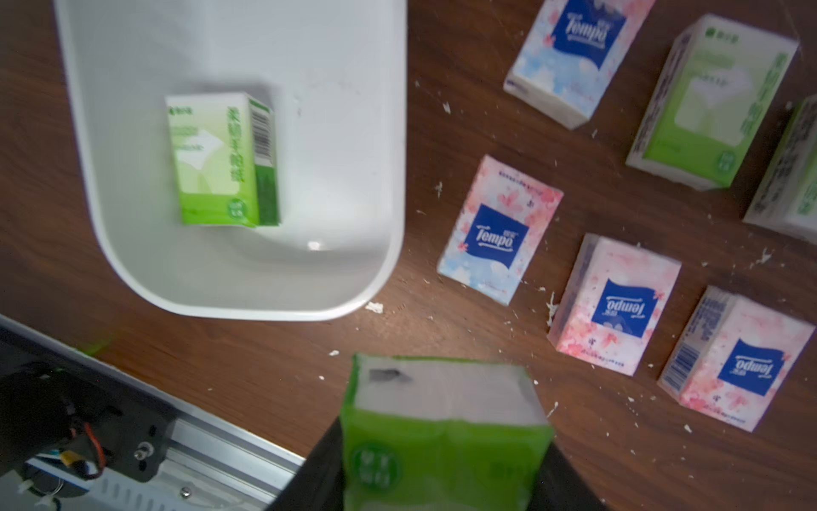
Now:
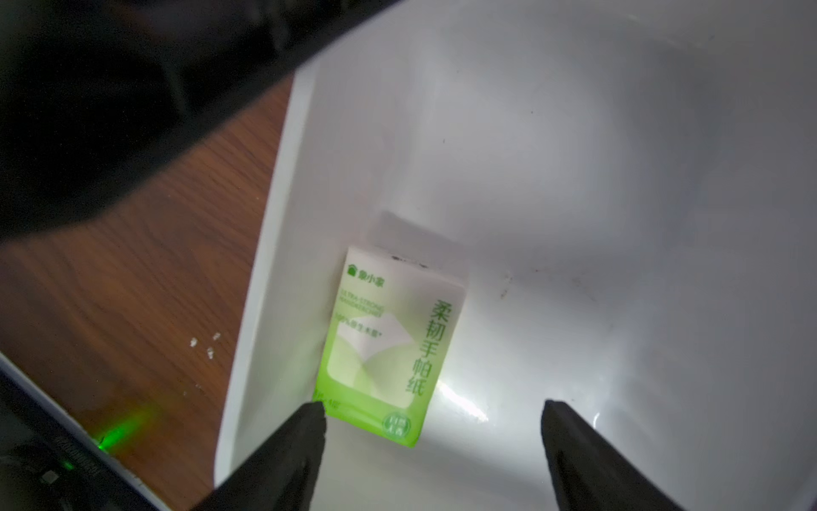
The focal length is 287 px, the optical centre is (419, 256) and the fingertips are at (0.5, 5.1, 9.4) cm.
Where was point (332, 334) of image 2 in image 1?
[176, 164]
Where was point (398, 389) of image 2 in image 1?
[227, 181]
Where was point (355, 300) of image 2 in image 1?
[179, 130]
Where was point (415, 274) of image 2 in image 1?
[211, 97]
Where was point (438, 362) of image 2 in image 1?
[247, 154]
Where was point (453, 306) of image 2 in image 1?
[239, 109]
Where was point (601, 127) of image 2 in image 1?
out of view
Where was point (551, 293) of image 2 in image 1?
[329, 99]
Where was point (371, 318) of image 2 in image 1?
[193, 138]
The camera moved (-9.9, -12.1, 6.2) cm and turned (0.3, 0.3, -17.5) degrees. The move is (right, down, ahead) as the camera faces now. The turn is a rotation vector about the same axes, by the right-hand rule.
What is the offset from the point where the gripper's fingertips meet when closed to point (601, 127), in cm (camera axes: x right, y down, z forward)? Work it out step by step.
Same point in image 1: out of view, so can't triangulate
Depth by eye ≈ 12.9 cm
Right of the camera ≈ 8.2 cm
Down from the camera ≈ -5.4 cm
From the fingertips = (right, down, depth) - fingertips = (8.2, -5.4, 12.9) - (0.5, 5.1, 9.4) = (7.7, -10.5, 3.5) cm
Would the fingertips close on that exact spot? no
